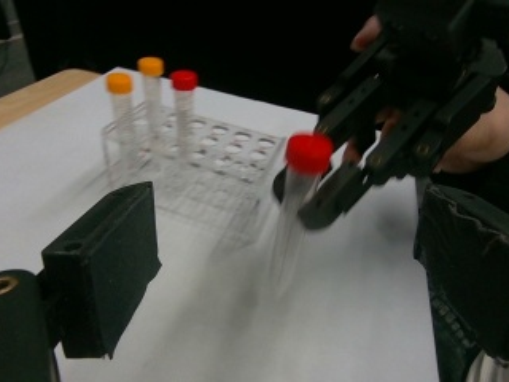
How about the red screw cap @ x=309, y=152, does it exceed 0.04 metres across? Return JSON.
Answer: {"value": false}
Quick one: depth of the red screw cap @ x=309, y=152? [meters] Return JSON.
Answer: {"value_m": 0.157}
